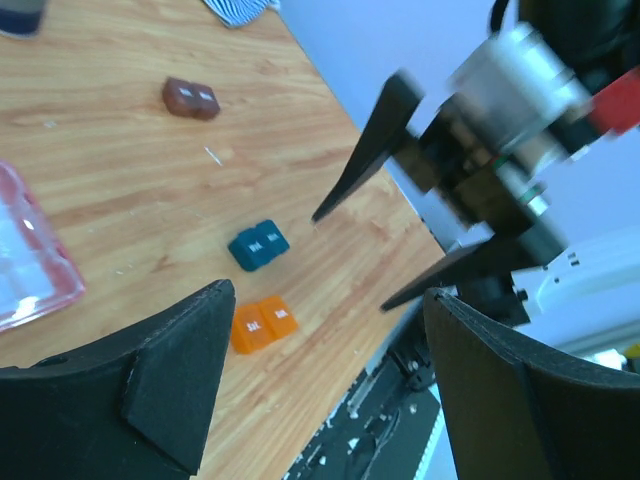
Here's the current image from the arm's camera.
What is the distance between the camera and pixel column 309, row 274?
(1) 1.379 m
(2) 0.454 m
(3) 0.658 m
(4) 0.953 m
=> 2
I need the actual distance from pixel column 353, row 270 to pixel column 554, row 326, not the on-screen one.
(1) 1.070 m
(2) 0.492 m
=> 2
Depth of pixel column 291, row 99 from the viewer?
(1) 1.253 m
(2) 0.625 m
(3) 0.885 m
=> 2
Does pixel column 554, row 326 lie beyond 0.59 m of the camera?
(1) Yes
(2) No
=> 1
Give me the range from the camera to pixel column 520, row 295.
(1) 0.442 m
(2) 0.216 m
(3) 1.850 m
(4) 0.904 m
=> 1
